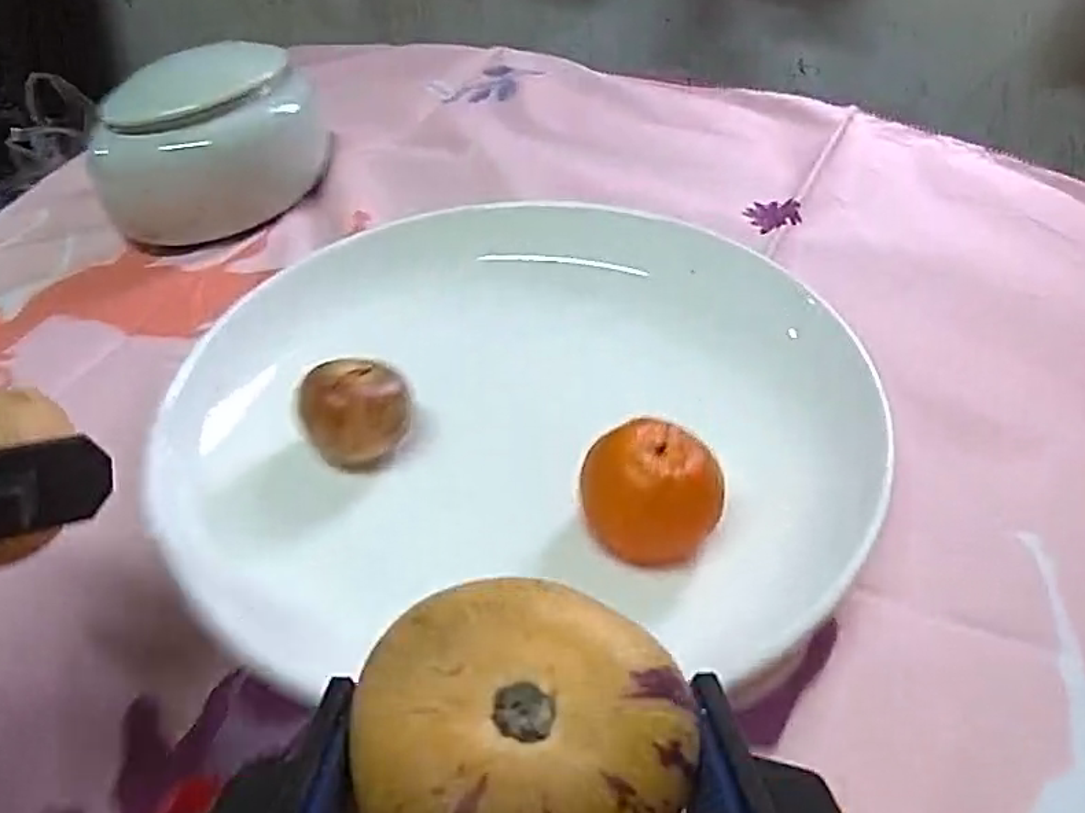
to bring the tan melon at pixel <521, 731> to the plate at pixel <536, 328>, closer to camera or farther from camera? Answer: farther
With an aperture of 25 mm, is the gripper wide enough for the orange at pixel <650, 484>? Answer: No
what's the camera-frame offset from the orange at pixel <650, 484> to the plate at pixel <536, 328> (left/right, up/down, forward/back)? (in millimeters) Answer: left 33, then up 64, then forward 99
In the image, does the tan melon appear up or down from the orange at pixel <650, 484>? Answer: down
